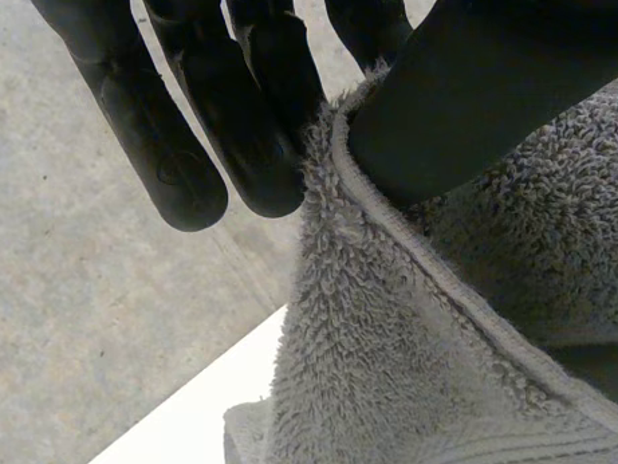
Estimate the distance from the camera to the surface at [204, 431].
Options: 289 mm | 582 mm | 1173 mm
582 mm
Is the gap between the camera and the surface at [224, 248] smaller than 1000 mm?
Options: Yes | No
Yes
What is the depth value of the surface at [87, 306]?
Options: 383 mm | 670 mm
670 mm
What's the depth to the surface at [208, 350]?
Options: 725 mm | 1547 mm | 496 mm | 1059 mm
725 mm
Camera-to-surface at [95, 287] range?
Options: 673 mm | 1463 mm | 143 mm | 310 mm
673 mm
